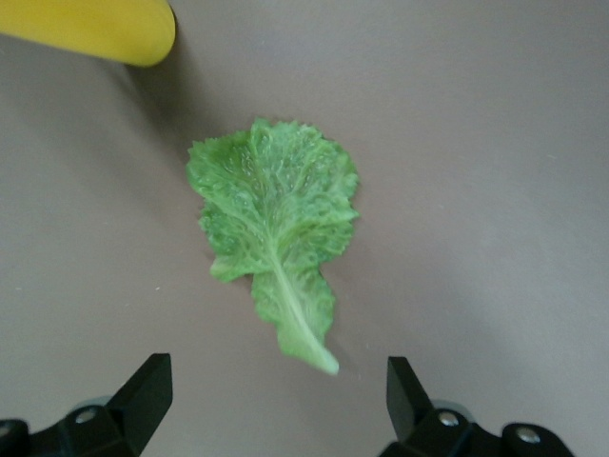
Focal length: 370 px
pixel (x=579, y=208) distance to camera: 23.6 cm
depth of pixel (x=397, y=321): 27.5 cm
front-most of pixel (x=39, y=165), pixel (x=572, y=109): pixel (x=572, y=109)
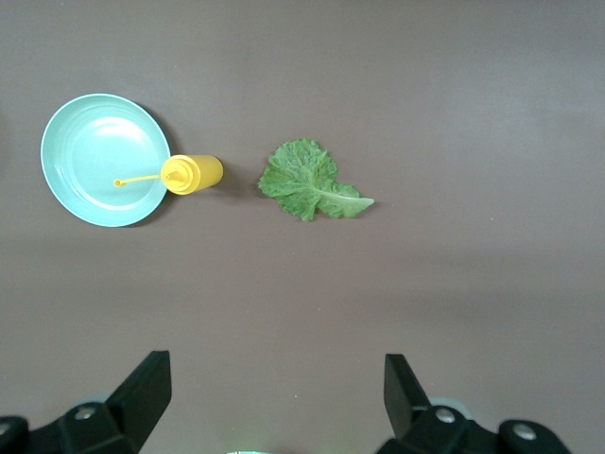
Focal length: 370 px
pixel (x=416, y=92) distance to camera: 55.1 cm
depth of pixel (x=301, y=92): 55.4 cm
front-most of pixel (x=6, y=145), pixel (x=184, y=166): pixel (x=184, y=166)
